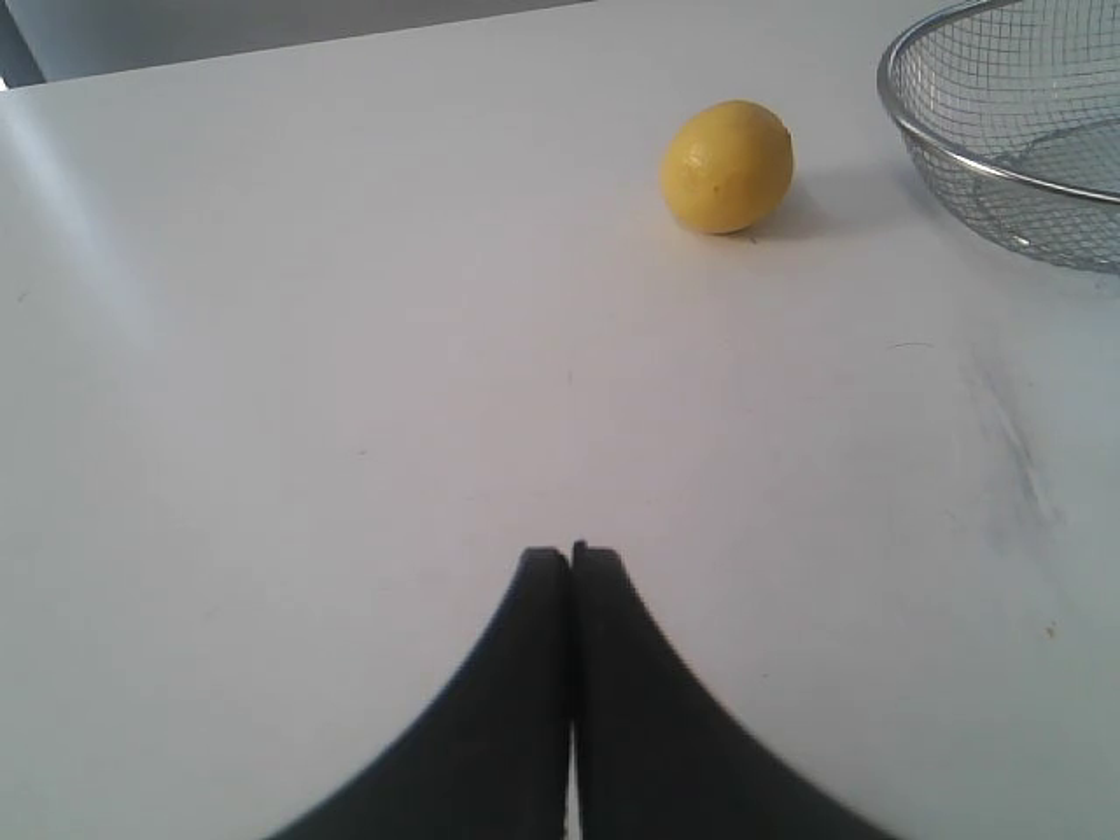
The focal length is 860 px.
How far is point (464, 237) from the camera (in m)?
0.433
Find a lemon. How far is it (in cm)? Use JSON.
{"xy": [727, 167], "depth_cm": 37.3}
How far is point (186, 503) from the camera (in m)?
0.312
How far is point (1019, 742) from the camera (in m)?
0.221
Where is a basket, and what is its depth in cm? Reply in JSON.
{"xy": [910, 123], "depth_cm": 36.4}
